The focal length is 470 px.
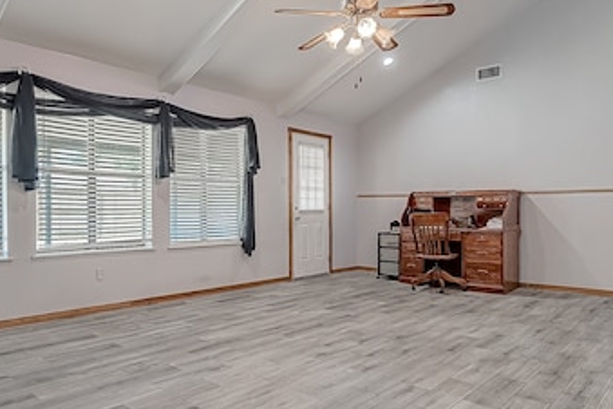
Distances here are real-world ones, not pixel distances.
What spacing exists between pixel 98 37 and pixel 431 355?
422 cm

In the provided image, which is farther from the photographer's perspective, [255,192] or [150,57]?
[255,192]

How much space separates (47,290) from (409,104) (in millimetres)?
5717

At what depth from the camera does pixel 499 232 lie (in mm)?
5941

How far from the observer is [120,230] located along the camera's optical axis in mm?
5160

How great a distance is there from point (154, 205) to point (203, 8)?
2247mm

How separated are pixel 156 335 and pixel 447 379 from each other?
238 cm

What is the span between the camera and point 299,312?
193 inches

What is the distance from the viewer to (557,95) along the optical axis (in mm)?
6151

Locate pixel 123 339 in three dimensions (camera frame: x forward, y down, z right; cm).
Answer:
(386, 111, -152)

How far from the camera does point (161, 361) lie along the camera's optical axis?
10.9 ft

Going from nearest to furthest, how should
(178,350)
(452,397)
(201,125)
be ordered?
(452,397), (178,350), (201,125)

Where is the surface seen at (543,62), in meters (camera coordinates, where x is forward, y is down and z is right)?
(6.26, -1.86, 3.09)

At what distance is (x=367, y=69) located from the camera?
262 inches

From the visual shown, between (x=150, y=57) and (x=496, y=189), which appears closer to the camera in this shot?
(x=150, y=57)

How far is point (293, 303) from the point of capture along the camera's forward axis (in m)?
5.38

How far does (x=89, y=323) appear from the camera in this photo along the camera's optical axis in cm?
441

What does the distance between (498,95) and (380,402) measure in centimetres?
531

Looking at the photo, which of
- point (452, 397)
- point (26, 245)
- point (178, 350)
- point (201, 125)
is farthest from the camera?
point (201, 125)

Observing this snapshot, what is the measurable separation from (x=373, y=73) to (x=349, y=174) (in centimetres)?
198

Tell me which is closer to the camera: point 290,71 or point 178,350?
point 178,350

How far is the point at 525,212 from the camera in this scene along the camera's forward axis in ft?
21.1

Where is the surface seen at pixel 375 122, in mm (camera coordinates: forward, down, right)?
(8078, -1406, 1160)
